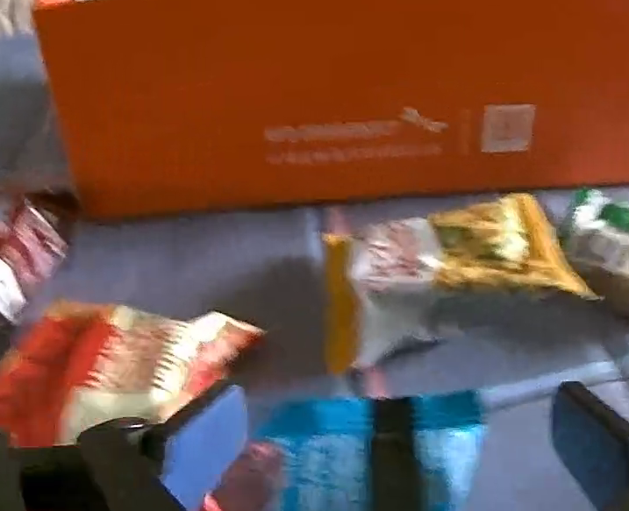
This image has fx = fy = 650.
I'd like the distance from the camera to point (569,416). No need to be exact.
approx. 12 cm
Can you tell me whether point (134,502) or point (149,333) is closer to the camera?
point (134,502)
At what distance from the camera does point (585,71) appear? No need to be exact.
approx. 24 cm
